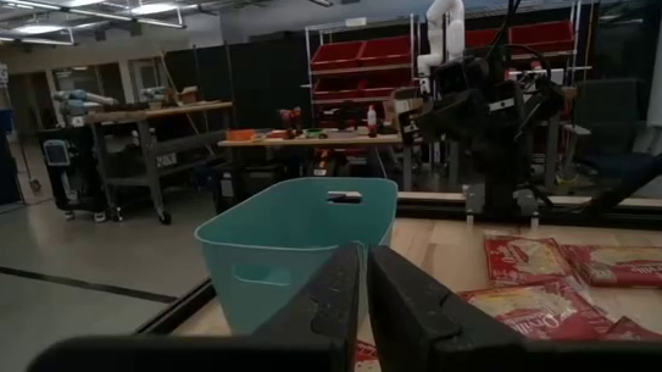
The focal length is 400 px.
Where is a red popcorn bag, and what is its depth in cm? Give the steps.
Pixel: (526, 260)
Endpoints: (487, 260), (565, 260)
Size in the image = 565 - 487 = 78 px
Real size ≈ 10.2 cm
Distance from the camera = focal length · real size / size in the image = 400 · 10.2 / 78 = 52.3 cm
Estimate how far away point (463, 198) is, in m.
0.805
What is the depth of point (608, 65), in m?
3.690
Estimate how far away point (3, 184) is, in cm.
407.8
